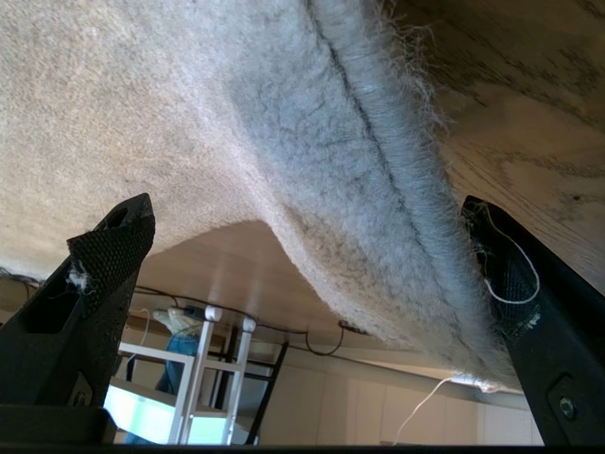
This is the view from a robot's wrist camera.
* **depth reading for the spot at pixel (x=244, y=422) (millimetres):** 2041
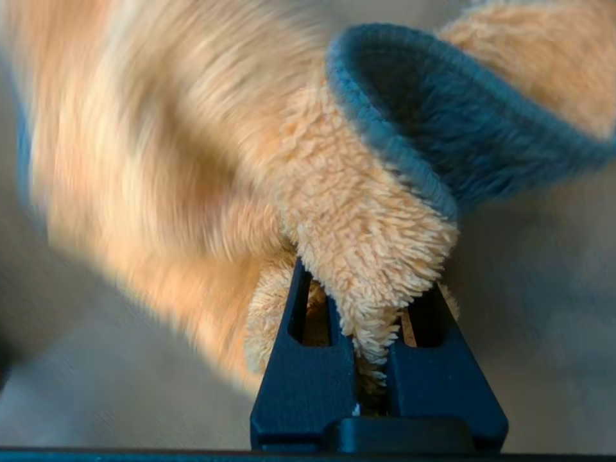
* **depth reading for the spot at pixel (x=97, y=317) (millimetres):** 252
